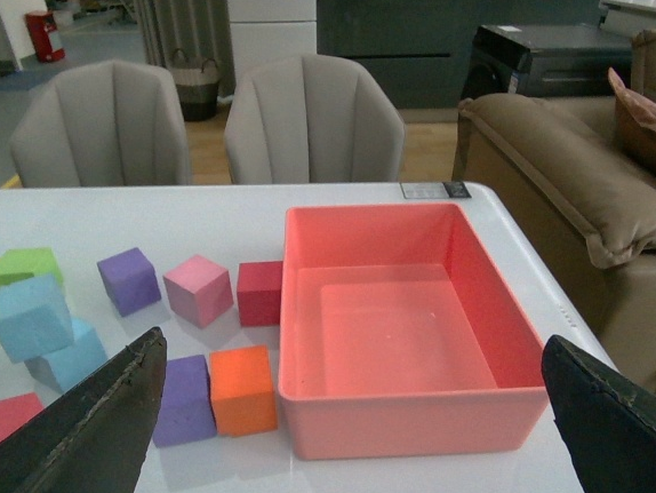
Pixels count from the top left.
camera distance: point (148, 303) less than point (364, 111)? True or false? True.
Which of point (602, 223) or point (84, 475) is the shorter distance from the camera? Point (84, 475).
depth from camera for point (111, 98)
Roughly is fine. 114 cm.
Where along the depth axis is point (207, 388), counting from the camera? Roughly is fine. 42 cm.
